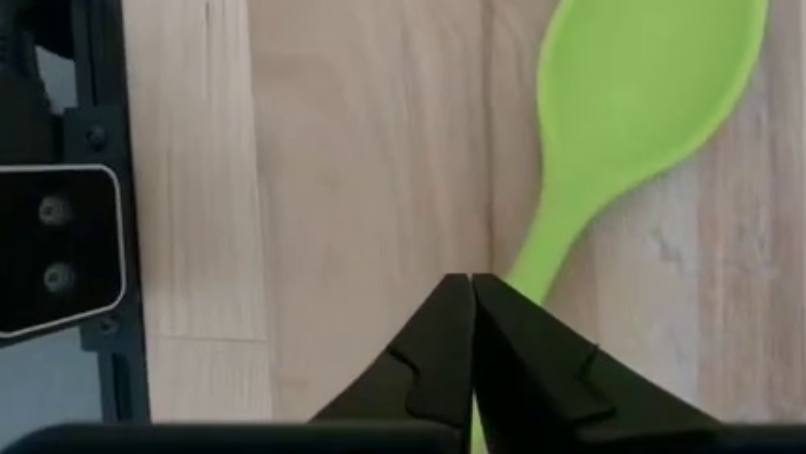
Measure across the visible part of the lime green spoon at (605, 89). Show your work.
Actual span ≈ 4.3 cm
Edge pixels: (543, 44), (692, 153)
Apparent span = √((692 − 543)² + (153 − 44)²) = 185 px
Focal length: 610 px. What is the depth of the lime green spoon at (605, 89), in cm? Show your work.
Distance = focal length × actual span / apparent span = 610 × 4.3 / 185 = 14.2 cm
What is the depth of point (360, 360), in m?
0.18
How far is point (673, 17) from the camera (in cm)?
14.0
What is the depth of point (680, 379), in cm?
15.3
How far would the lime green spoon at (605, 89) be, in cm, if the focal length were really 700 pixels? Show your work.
Distance = focal length × actual span / apparent span = 700 × 4.3 / 185 = 16.3 cm
